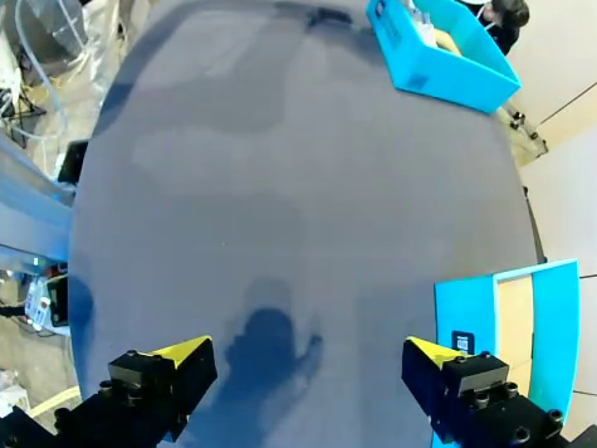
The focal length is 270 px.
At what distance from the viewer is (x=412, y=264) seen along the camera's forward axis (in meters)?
0.399

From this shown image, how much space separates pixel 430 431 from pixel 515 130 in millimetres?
2413

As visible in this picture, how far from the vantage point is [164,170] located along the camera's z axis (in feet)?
1.311

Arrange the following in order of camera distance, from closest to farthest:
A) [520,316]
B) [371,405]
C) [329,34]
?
1. [371,405]
2. [520,316]
3. [329,34]

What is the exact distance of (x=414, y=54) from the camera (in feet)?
1.315

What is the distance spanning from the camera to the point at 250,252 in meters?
0.380

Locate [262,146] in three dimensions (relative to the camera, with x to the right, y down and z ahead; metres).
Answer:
(-0.061, -0.129, 0.426)

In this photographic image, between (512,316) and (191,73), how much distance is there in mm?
833

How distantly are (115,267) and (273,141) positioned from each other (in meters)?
0.336

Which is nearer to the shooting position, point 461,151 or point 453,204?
point 453,204

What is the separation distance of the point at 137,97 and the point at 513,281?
0.871 m

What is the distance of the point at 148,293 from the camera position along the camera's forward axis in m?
0.348

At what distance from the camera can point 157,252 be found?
1.199 ft

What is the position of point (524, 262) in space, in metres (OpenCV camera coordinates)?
(0.506, 0.074, 0.428)

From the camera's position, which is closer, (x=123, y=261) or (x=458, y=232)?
(x=123, y=261)

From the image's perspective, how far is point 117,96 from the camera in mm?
435

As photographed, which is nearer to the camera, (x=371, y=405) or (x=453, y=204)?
(x=371, y=405)

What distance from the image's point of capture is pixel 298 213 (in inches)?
15.83

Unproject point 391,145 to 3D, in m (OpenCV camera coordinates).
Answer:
(0.169, -0.147, 0.453)

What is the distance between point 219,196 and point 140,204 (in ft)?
0.459

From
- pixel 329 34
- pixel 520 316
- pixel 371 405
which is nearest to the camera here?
pixel 371 405

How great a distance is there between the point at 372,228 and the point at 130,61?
68.3cm

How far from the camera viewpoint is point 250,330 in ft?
1.151
